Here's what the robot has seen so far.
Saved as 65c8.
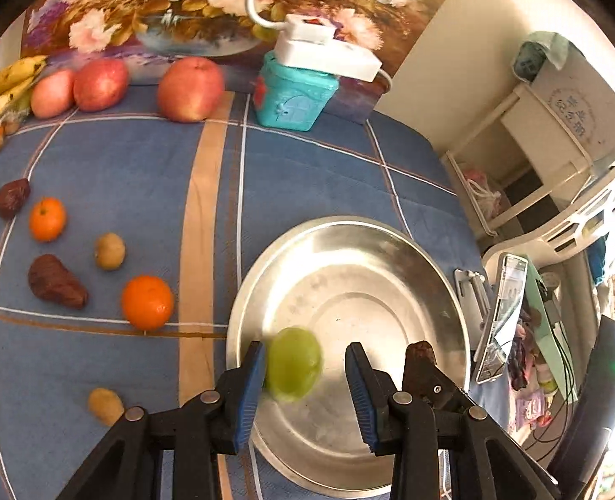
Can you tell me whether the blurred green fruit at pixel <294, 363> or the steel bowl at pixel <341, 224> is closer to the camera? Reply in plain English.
The blurred green fruit, I think.

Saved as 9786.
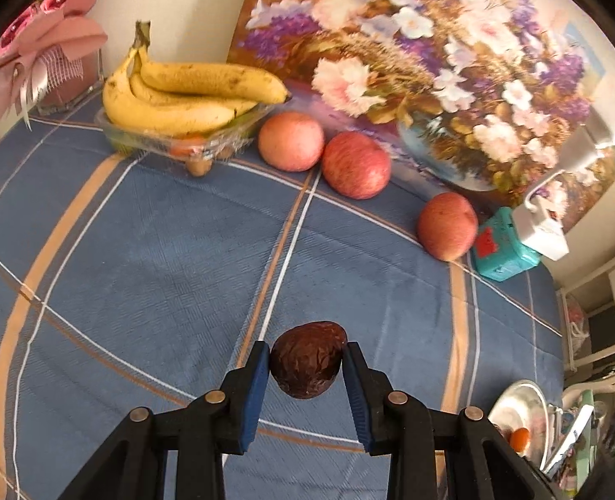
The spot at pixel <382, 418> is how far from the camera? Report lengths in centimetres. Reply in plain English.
Depth: 6.2 cm.

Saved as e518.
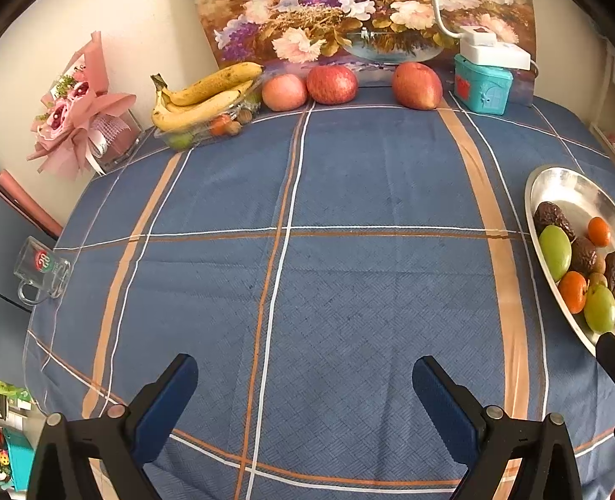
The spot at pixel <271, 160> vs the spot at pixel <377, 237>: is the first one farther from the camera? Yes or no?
Yes

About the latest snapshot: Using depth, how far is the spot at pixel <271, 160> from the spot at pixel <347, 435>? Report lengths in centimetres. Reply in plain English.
roughly 30.5 cm

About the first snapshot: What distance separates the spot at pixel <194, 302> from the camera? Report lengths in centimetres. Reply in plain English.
Depth: 17.0 cm.

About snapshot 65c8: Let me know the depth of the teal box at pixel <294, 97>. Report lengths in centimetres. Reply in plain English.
I'd estimate 25.4 cm.

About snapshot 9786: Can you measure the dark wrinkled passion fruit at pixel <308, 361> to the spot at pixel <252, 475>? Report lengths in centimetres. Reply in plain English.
The distance is about 12.6 cm.

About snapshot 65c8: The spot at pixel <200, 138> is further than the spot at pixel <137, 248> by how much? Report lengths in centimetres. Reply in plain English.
Around 6.8 cm deeper.

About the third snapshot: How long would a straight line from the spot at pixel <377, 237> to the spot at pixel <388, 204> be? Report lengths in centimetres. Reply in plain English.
Approximately 4.0 cm.

